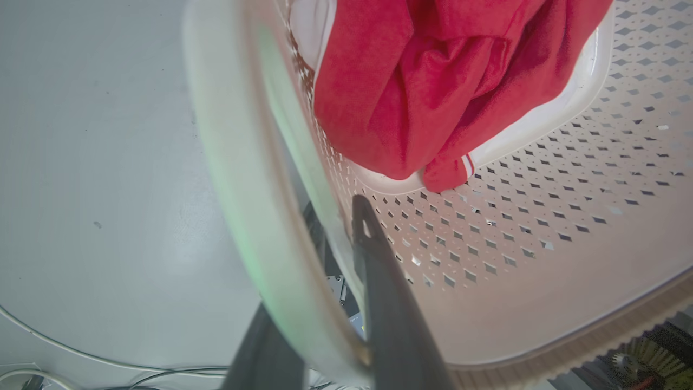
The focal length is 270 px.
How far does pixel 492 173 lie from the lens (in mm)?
245

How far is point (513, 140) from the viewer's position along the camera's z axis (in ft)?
0.82

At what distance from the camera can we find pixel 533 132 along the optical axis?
0.25 m
